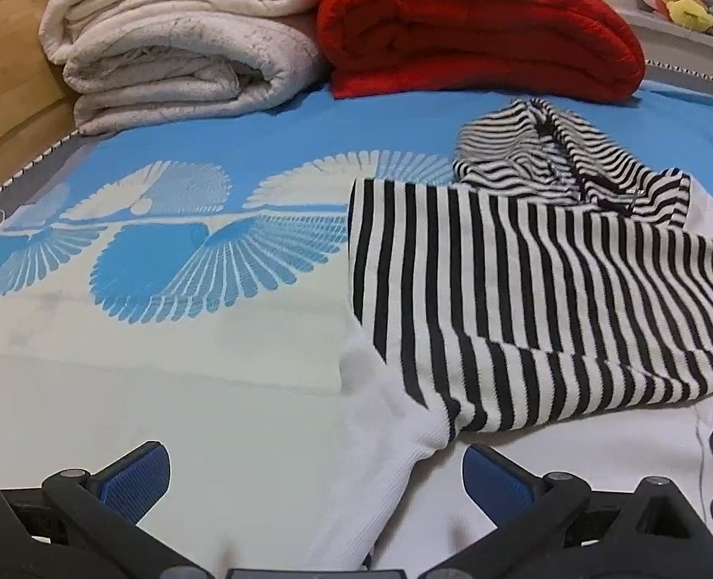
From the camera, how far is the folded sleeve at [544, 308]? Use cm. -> 27.6
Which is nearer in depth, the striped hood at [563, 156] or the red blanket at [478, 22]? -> striped hood
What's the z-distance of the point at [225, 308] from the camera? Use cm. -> 34.1
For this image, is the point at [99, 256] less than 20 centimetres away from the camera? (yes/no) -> No
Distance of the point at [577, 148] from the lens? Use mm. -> 470
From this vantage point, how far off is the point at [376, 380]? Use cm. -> 24.3
